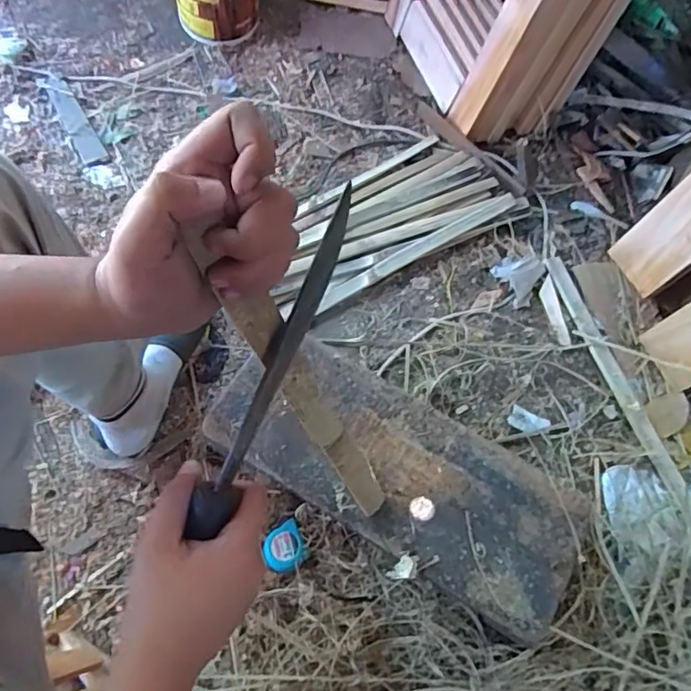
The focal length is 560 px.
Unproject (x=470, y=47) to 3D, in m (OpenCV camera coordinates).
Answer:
(0.281, -0.672, 1.267)

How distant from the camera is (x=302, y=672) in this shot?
28.38 inches

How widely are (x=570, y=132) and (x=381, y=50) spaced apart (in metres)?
0.464

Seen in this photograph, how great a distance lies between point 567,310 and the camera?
3.246 feet

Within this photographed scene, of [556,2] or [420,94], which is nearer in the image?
[556,2]

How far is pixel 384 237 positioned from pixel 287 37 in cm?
62.5

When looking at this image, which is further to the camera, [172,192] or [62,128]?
[62,128]

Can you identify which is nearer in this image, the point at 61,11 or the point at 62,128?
the point at 62,128

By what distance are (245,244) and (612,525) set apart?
0.753 m

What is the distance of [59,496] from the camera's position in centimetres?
81.9

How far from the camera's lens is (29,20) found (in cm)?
122.9

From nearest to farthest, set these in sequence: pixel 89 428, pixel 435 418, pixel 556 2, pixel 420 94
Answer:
pixel 435 418 → pixel 89 428 → pixel 556 2 → pixel 420 94

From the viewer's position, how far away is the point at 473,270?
40.08 inches

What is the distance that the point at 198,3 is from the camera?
1.162 meters

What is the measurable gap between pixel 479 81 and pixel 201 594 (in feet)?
3.420

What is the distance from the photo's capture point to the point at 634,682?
71.6 centimetres

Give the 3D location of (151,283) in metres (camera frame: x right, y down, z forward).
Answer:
(-0.094, -0.030, 0.272)

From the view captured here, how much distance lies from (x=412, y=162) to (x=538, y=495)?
710 millimetres

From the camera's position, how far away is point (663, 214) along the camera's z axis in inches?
36.55

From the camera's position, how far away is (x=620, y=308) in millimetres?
1005

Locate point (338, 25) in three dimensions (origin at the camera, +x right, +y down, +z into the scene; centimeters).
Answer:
(-1.6, -75.8, 132.9)

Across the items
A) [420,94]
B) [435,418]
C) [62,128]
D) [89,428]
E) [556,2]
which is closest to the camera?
[435,418]

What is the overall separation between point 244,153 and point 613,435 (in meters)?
0.821
